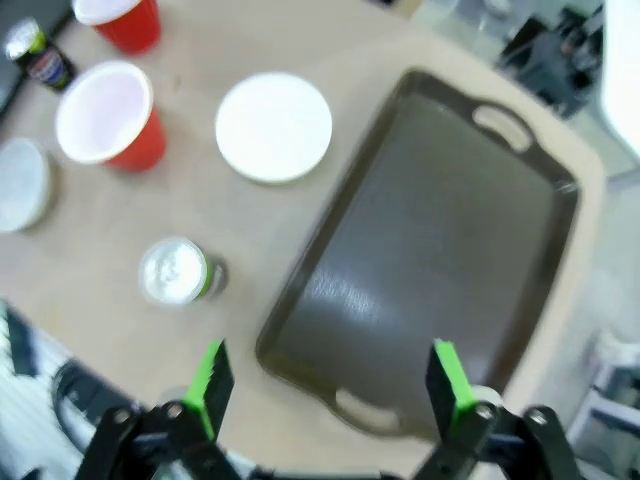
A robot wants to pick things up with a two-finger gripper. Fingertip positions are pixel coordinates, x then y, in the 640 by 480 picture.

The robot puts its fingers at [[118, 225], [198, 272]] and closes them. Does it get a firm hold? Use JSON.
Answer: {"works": false, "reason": "finger_hits_object"}

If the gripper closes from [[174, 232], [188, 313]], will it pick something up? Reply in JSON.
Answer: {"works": true}

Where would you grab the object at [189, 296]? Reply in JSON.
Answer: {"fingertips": [[183, 231], [186, 313]]}

